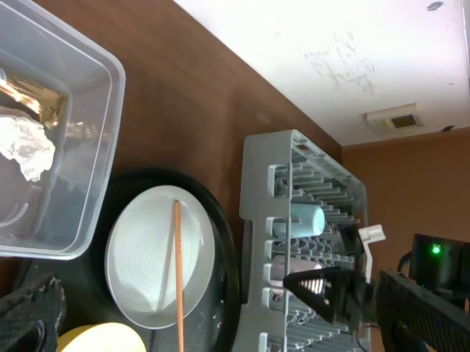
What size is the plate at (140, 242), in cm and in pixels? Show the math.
Real size ≈ 18.7 cm
Opposite edges: (159, 186), (159, 328)
Size in the image = 328 - 186 = 142 px
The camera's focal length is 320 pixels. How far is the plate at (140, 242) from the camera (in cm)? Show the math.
Depth = focal length · real size / size in the image = 320 · 18.7 / 142 = 42.1 cm
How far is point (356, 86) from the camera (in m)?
0.736
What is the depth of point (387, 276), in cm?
9.0
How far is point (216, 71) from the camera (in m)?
0.595
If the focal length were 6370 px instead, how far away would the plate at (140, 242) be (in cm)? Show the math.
Depth = focal length · real size / size in the image = 6370 · 18.7 / 142 = 838.9 cm
